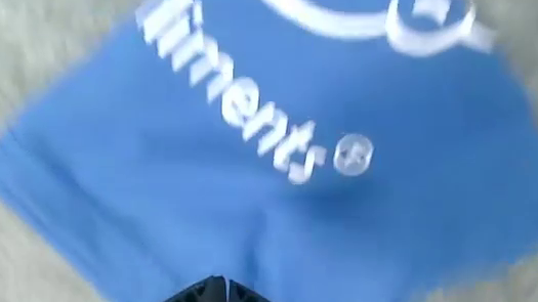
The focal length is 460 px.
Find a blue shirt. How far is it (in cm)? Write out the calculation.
Position in the image: (255, 175)
Opposite edges: (77, 267), (491, 31)
Apparent size = √((491 − 77)² + (267 − 31)²) = 477 px
Real size ≈ 18.1 cm
Depth = focal length × real size ÷ apparent size = 460 × 18.1 ÷ 477 = 17.5 cm
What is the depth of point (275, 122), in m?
0.172
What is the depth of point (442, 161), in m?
0.176
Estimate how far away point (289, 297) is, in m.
0.200
